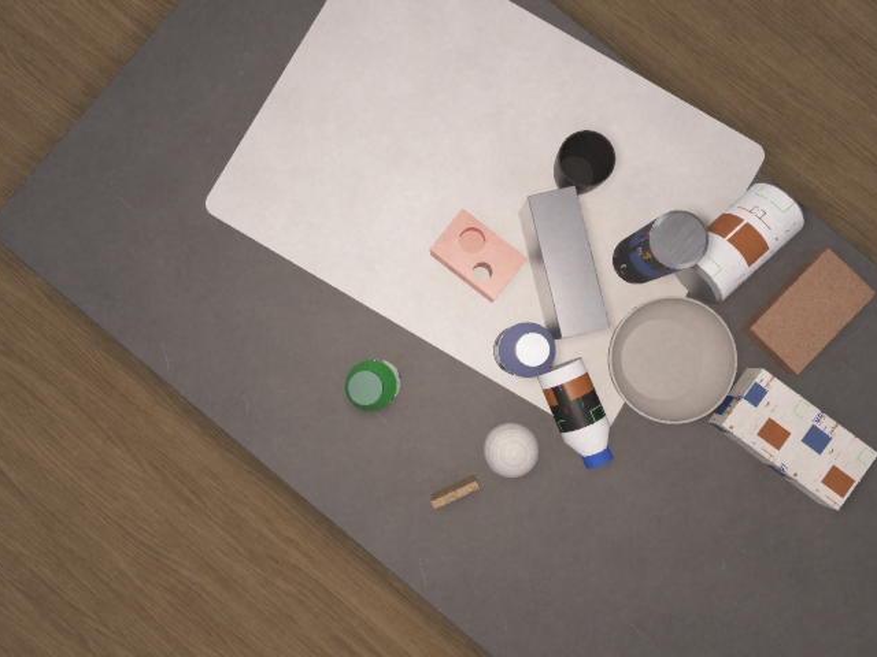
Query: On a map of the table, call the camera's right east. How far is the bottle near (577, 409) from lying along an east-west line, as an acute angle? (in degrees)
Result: 67 degrees
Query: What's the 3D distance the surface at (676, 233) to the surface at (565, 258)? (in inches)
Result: 4 inches
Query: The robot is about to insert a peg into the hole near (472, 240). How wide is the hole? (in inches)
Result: 1 inch
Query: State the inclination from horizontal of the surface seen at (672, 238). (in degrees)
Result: 0 degrees
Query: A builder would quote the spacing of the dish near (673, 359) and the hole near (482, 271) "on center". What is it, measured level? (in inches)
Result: 8 inches
